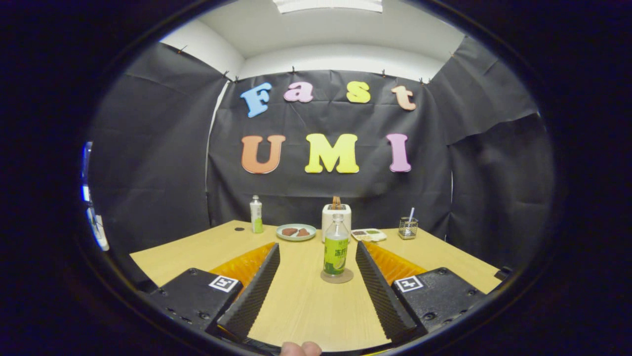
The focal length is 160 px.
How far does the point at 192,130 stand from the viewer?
75.3 cm

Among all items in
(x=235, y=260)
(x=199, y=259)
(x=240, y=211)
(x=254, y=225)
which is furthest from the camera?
(x=240, y=211)

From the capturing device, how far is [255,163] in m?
0.989

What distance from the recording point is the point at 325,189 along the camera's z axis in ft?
3.190

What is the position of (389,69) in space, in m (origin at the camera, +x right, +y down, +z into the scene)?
(0.650, -1.197, 1.009)

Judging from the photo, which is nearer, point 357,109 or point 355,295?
point 355,295

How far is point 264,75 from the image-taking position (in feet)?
3.425

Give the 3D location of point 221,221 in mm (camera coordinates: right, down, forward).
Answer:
(-707, 327, 940)

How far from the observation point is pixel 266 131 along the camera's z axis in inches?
40.05

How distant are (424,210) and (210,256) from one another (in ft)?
4.024

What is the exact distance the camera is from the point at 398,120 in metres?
0.986

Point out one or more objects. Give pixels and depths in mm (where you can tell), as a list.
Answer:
- white toaster (329,219)
- small tray (369,234): 695 mm
- wire holder (408,228)
- round coaster (338,277): 352 mm
- clear bottle (335,244)
- wooden table (306,307)

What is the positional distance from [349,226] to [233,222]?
27.27 inches

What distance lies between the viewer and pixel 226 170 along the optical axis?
37.33 inches

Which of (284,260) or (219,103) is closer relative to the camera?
(284,260)

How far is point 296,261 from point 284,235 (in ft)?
0.839

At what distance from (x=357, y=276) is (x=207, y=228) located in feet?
3.463

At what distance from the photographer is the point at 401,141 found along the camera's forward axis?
0.976 m
